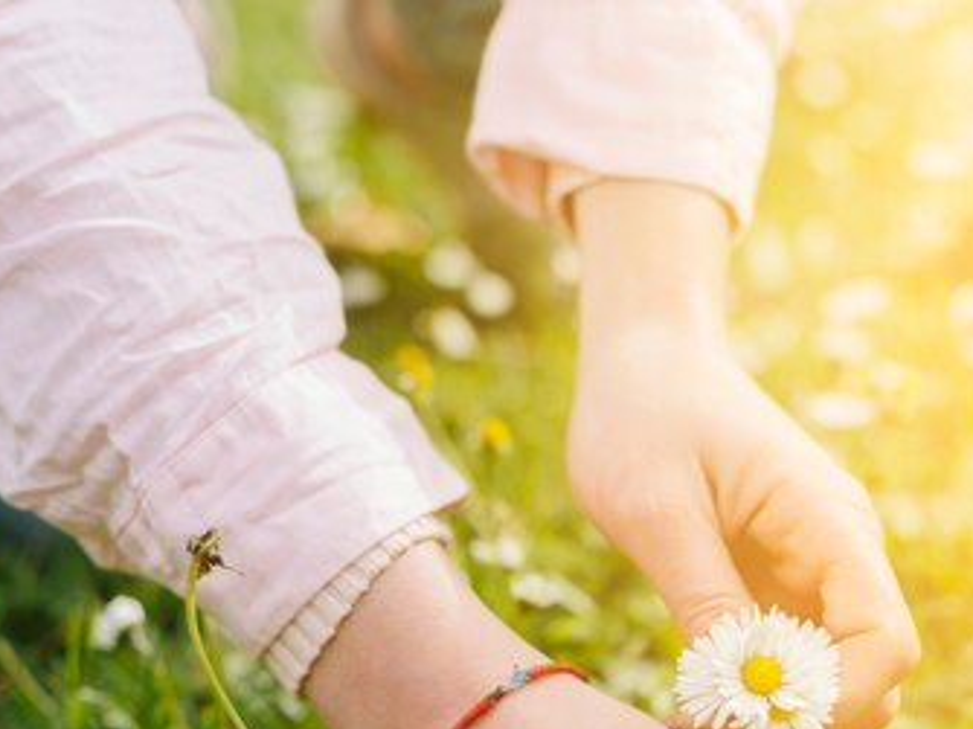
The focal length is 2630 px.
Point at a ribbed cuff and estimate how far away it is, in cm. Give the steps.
Location: (341, 602)
Edges: (271, 669), (437, 518)
Size in pixels = √((437 − 271)² + (669 − 518)²) = 224 px
Real size ≈ 5.9 cm
Distance = focal length × real size ÷ size in pixels = 2630 × 5.9 ÷ 224 = 69.3 cm
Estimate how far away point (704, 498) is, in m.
0.73
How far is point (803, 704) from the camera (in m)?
0.68
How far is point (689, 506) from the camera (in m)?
0.72
